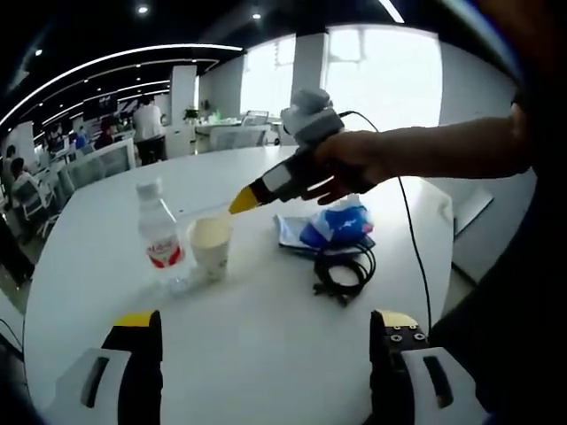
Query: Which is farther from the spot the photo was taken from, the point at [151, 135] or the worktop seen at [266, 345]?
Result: point at [151, 135]
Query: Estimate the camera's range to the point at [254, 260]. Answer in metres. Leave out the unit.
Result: 0.344
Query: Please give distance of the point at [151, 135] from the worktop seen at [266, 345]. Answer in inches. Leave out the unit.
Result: 119.3
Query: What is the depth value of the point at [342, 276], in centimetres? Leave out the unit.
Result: 31.6
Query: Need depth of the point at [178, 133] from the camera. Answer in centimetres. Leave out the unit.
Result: 240.3
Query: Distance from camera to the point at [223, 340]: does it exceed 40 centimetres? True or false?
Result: false
